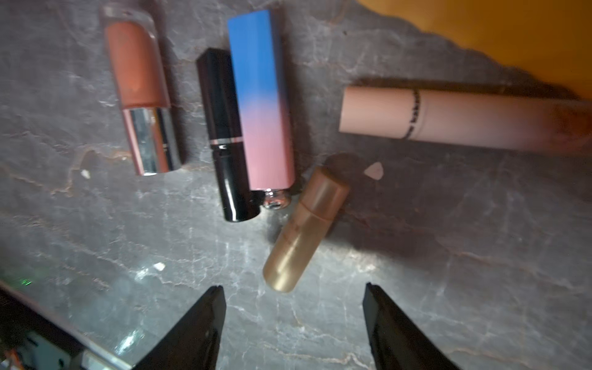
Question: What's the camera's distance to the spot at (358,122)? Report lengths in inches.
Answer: I'd estimate 3.4 inches.

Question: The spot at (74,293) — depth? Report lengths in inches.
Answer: 7.1 inches from the camera.

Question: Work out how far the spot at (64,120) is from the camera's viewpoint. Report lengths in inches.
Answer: 5.5 inches, roughly.

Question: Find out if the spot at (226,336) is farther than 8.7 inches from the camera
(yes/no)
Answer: no

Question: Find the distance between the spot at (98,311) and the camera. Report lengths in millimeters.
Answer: Somewhere near 180 millimeters.

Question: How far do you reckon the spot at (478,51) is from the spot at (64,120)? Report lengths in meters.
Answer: About 0.236 meters.

